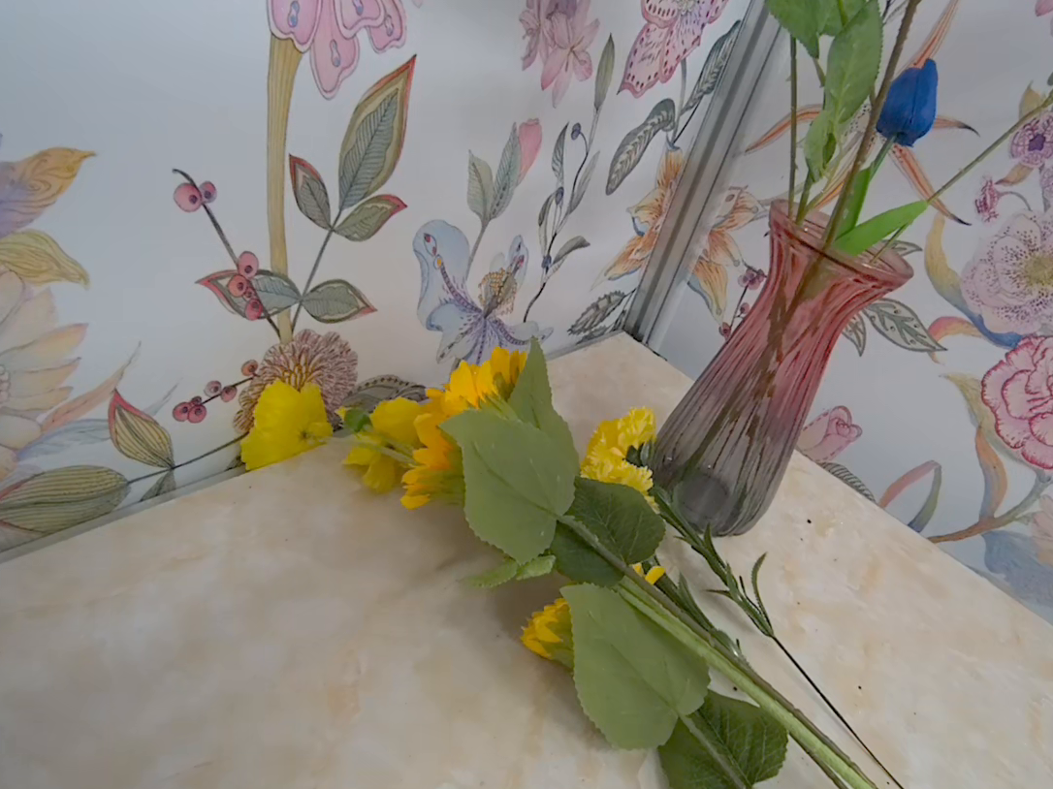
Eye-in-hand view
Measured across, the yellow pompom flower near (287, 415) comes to 49 millimetres.
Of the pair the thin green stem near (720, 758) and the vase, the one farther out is the vase.
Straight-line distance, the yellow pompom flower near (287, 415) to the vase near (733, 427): 305 millimetres.
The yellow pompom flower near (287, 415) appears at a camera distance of 419 millimetres.
